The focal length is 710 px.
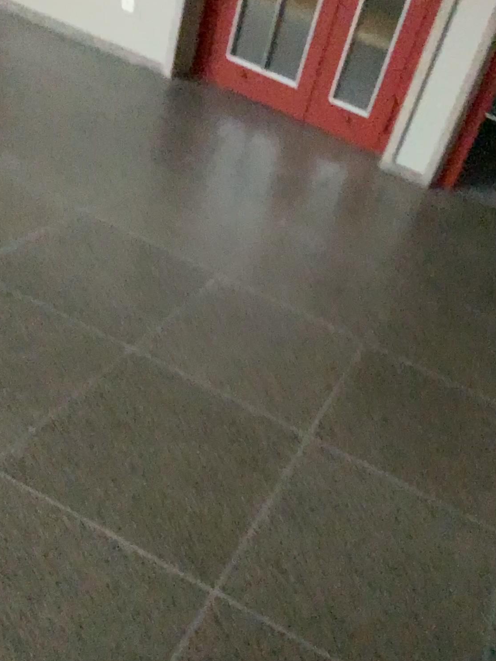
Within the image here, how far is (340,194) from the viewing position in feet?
13.4

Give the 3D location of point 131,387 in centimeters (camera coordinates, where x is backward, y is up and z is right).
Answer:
(-229, -18, -38)

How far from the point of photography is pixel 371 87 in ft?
15.1

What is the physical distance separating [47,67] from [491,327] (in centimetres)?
319

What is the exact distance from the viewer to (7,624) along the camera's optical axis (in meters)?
1.55

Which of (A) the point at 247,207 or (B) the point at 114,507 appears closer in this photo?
(B) the point at 114,507

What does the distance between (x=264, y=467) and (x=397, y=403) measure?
26.8 inches

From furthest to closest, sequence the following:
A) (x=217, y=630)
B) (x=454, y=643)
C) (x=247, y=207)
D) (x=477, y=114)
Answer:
(x=477, y=114), (x=247, y=207), (x=454, y=643), (x=217, y=630)

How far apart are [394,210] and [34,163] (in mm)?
1990

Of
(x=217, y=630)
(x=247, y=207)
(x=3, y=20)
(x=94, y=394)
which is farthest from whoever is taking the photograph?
(x=3, y=20)

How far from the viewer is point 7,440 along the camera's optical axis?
1.97m

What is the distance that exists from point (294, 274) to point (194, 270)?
475 mm

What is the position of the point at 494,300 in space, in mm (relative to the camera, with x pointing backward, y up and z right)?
(-3485, 149, 1231)

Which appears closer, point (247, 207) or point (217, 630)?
point (217, 630)

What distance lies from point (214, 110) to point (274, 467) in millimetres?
3202

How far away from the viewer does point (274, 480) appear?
209cm

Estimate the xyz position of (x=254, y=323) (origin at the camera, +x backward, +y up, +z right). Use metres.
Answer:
(-2.77, 0.03, 0.02)

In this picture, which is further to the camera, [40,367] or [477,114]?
[477,114]

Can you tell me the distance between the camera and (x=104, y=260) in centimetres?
286

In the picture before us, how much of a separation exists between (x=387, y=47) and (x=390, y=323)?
7.54 feet

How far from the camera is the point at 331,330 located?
2.87 metres

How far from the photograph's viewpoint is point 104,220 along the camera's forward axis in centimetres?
312

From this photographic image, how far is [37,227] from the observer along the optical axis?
2.94 m
